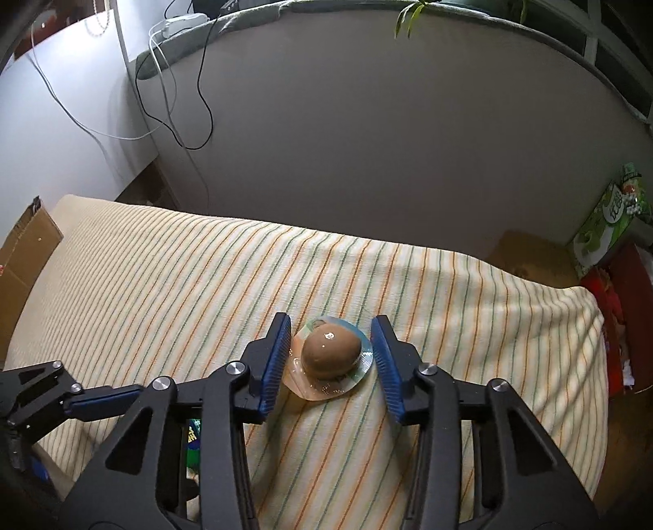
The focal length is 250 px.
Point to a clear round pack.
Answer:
(332, 356)

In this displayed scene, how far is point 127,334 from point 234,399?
0.126 metres

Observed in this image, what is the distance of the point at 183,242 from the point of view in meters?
0.172

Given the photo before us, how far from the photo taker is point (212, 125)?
1.534 ft

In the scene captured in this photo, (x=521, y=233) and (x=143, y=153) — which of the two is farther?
(x=143, y=153)

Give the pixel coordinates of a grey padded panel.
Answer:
(367, 143)

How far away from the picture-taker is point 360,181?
1.652 feet

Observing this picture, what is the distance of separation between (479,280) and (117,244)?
0.980 feet

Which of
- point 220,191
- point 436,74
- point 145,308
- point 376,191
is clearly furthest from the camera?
point 220,191

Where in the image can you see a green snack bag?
(612, 216)

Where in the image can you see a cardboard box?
(25, 249)

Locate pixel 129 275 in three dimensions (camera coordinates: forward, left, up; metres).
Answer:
(0.156, 0.161, -0.014)

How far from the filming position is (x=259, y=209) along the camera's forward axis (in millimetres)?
650

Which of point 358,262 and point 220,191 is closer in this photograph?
point 358,262

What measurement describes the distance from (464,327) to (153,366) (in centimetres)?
18.0

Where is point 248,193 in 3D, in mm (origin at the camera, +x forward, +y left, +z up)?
(610, 205, 167)

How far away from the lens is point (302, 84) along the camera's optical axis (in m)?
0.365

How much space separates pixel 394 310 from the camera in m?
0.128

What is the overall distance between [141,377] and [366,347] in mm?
136

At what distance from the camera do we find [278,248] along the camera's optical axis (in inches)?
6.27

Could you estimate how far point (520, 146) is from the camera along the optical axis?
328 millimetres
